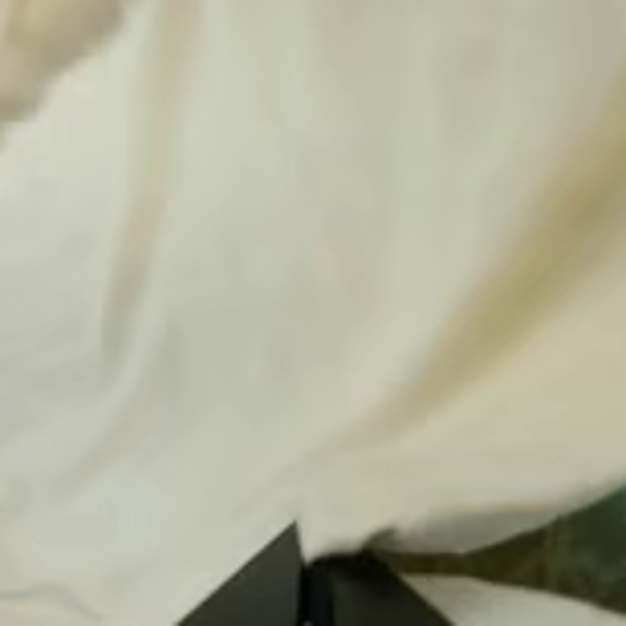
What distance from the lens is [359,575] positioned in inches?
6.30

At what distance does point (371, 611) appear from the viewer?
0.144 m

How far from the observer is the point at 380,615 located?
0.142m

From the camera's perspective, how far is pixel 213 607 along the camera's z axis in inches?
5.68
